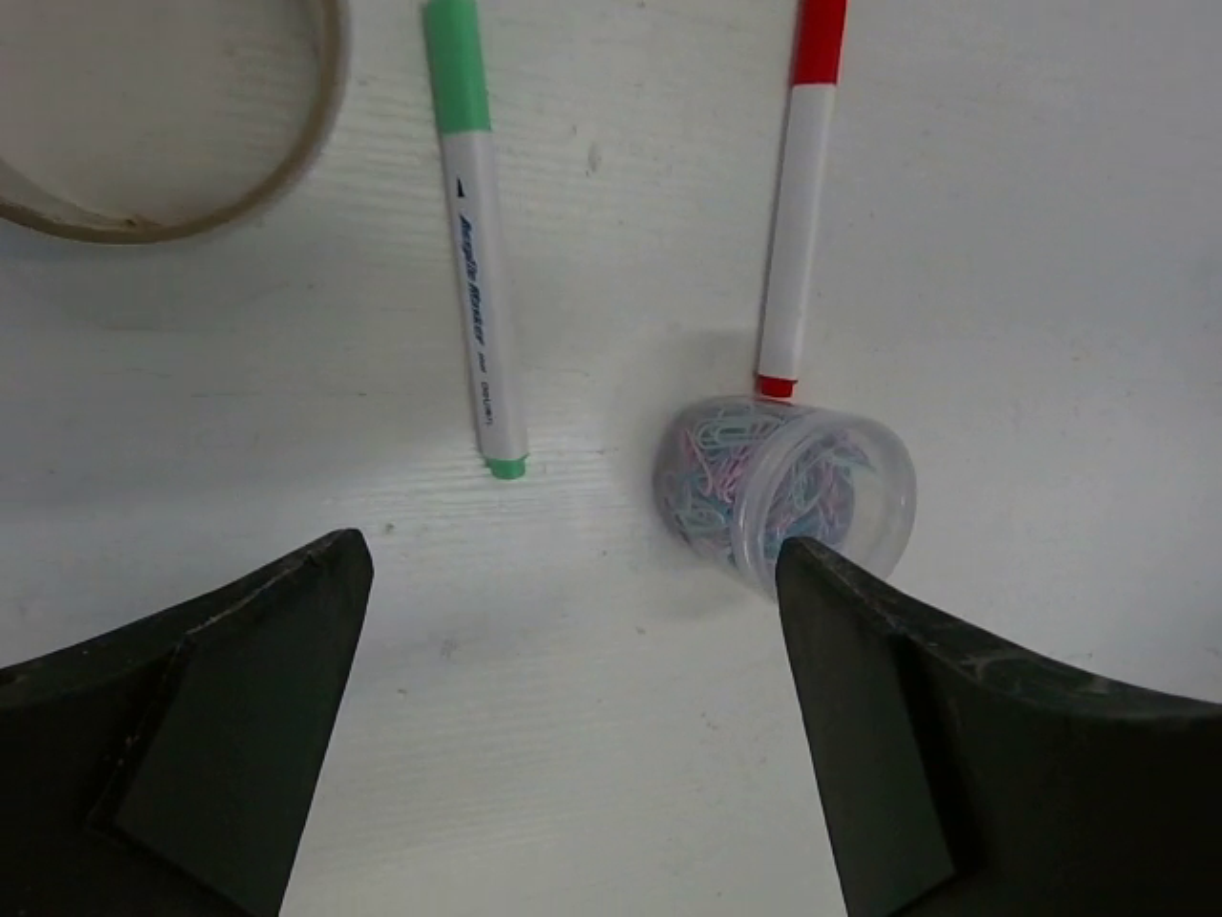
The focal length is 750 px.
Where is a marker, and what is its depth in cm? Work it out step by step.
Pixel: (482, 239)
Endpoints: (454, 242), (503, 236)
Size in pixels = sqrt((503 - 454)**2 + (242 - 236)**2) = 49 px
Physical size ~ 1.3 cm
Distance from the camera = focal length * physical size / size in pixels = 750 * 1.3 / 49 = 19.9 cm
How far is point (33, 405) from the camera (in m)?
0.18
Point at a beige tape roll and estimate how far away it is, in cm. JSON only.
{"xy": [159, 119], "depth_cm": 16.8}
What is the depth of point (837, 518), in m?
0.22
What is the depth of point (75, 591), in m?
0.19
